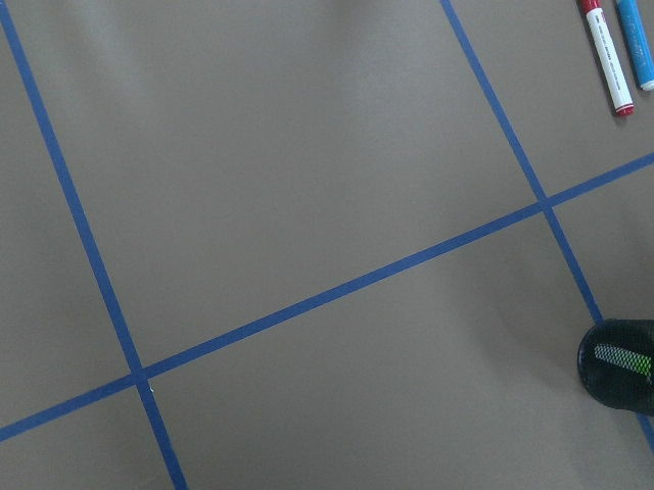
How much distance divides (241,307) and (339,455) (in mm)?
153

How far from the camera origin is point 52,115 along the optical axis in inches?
16.61

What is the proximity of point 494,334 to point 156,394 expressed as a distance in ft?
0.990

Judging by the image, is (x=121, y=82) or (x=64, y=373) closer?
(x=64, y=373)

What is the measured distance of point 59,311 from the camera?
1.314 ft

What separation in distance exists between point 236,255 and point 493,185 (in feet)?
0.822

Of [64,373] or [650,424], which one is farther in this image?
[650,424]

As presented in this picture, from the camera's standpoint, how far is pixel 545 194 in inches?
18.03

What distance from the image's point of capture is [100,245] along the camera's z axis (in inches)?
16.18

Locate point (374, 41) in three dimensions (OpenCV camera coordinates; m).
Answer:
(0.046, -0.201, 0.462)

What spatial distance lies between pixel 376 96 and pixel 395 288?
0.184 metres

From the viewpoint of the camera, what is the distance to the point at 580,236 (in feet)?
1.496

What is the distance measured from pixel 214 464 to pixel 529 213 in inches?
14.33

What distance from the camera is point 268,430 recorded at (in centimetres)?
40.5

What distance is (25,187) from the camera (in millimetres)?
411

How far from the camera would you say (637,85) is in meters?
0.484

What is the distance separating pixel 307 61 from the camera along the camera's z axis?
0.453 metres

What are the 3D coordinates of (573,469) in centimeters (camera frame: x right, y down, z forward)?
(22.2, 20.0, 42.5)

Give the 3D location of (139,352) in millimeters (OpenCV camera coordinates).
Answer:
(-159, 90, 403)

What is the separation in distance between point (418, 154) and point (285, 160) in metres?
0.126
